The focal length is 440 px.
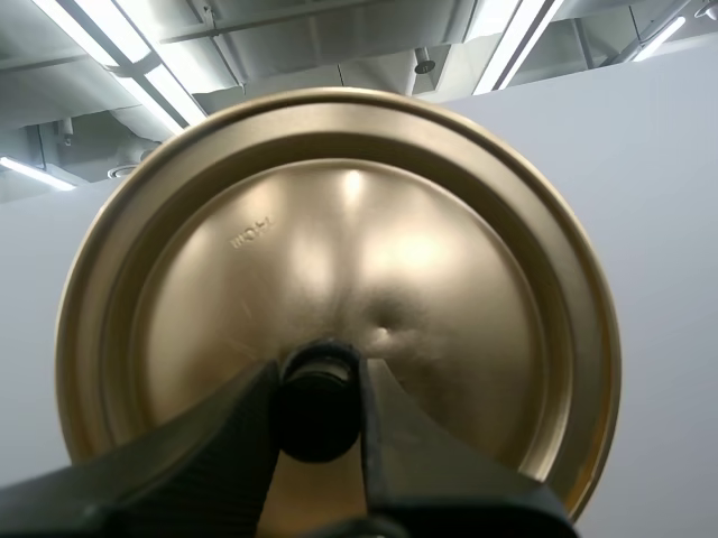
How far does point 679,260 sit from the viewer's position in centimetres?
41.1

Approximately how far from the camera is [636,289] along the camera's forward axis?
41.3 cm

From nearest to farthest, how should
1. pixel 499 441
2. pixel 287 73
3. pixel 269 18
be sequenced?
pixel 499 441, pixel 269 18, pixel 287 73

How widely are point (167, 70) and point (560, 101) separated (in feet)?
7.145

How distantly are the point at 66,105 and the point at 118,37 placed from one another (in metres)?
0.839

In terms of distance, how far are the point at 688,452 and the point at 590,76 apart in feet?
1.240

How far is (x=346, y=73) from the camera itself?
283.2 cm

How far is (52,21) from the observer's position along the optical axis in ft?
5.884

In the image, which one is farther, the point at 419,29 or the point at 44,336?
the point at 419,29

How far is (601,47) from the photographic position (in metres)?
3.825

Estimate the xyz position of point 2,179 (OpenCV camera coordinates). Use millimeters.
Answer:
(-2563, -622, 3041)

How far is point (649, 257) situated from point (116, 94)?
8.735 feet

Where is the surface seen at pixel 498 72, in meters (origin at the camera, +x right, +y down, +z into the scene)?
(0.881, -1.314, 2.905)

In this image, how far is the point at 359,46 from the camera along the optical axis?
243.9 cm

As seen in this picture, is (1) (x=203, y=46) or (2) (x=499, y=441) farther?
(1) (x=203, y=46)

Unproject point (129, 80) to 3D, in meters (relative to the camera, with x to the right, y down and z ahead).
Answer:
(-1.097, -0.870, 1.996)

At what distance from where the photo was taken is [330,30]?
2258 millimetres

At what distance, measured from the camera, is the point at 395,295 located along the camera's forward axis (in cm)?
16.1

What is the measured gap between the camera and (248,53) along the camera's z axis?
2312mm

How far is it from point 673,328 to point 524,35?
260.1cm

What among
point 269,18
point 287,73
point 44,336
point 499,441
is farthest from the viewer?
point 287,73

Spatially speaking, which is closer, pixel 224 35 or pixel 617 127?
pixel 617 127

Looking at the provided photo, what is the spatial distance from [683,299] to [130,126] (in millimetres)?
3330
